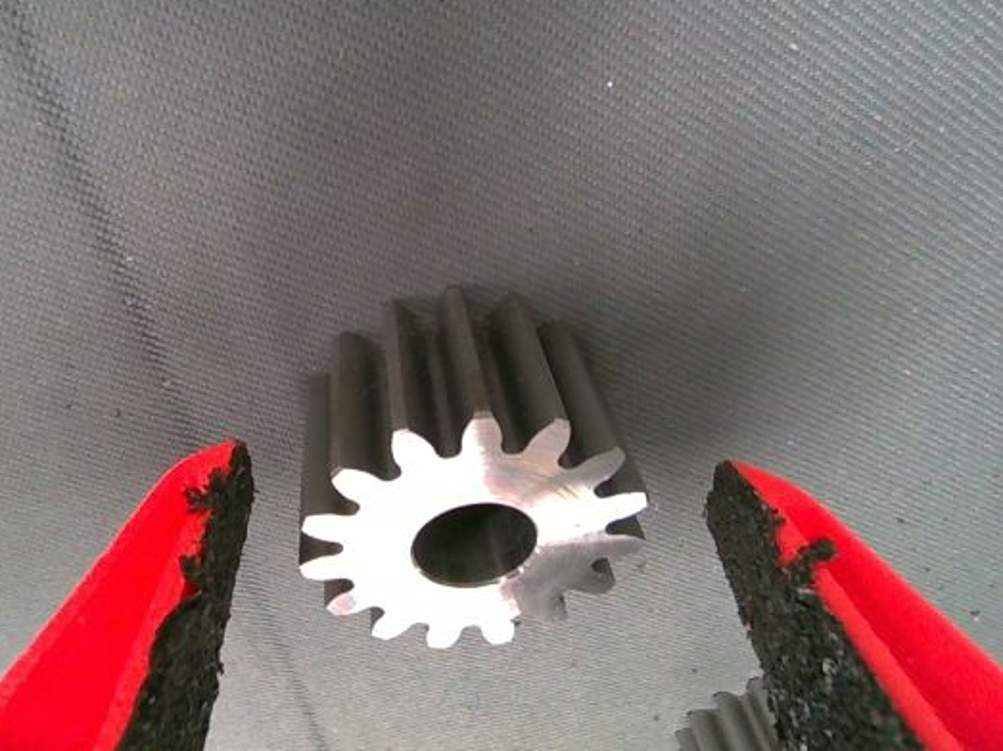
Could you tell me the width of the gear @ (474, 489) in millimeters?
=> Around 39mm.
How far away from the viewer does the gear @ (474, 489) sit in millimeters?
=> Around 81mm.
